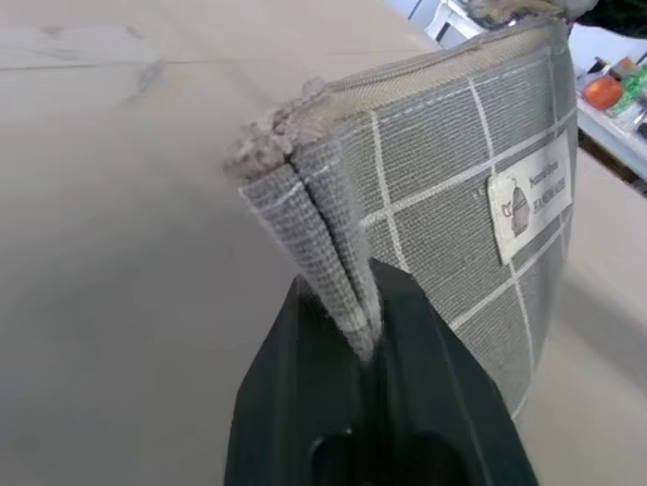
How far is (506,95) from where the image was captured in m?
0.140

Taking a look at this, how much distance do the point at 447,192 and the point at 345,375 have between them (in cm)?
7.2

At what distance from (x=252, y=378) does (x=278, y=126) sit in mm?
32

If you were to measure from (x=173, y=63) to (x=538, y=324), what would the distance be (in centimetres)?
20.5

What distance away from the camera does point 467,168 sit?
12.7 centimetres

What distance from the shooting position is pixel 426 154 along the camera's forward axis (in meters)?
0.113

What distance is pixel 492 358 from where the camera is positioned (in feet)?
0.472

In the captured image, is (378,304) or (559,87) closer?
(378,304)

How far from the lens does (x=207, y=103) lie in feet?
0.776

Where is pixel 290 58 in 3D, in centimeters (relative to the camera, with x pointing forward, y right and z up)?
(32.9, -2.2, 12.2)

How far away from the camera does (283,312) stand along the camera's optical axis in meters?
0.069

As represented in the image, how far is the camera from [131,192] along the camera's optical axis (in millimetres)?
171

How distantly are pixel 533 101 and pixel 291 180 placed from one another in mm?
119

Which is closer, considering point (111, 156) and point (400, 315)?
point (400, 315)

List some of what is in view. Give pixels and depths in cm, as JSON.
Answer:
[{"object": "pouch", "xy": [452, 176], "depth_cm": 12.2}]

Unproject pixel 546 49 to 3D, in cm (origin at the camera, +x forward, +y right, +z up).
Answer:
(15.9, 7.0, 6.1)

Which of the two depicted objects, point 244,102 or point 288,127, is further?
point 244,102

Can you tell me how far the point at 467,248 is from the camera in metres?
0.130
